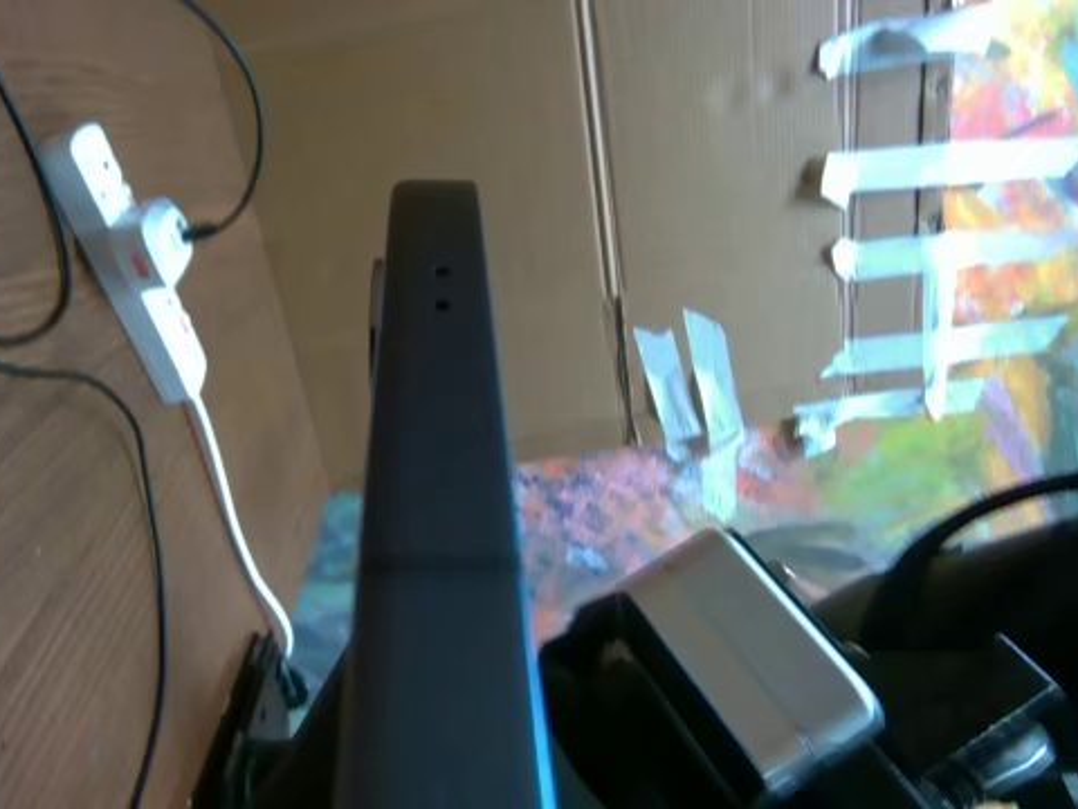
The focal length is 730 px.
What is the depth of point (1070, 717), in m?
0.16
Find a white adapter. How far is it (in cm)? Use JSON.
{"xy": [129, 234], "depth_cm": 47.4}
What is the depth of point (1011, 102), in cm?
89.6
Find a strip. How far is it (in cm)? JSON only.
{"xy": [1027, 158], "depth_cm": 92.1}
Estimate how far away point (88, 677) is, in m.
0.42
